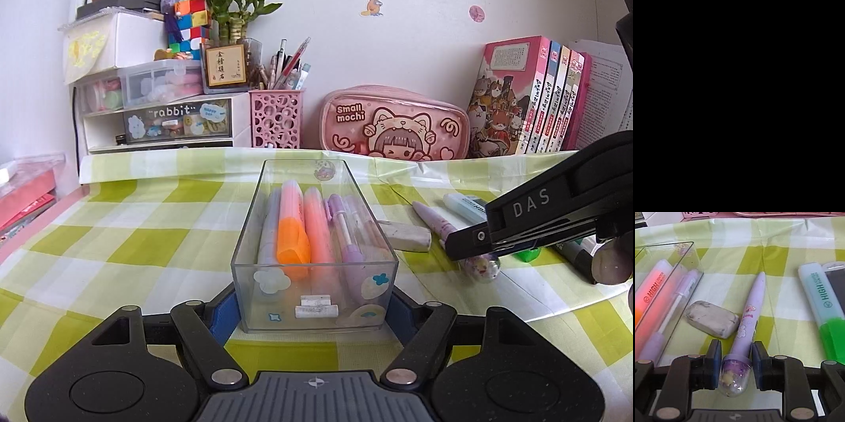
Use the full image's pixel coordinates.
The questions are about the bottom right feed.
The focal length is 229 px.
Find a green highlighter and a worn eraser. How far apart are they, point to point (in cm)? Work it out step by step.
Green highlighter: at (831, 312), depth ≈ 17.1 cm
Worn eraser: at (710, 317), depth ≈ 20.0 cm
Difference in the image plane ≈ 9.9 cm
Depth difference = 20.0 - 17.1 = 2.9 cm
Distance = √(difference in the image plane² + depth difference²) = √(9.9² + 2.9²) = 10.3 cm
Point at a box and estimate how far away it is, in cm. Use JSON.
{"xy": [669, 248], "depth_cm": 33.5}
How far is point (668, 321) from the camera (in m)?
0.21
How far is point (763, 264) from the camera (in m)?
0.26
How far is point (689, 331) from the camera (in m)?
0.21
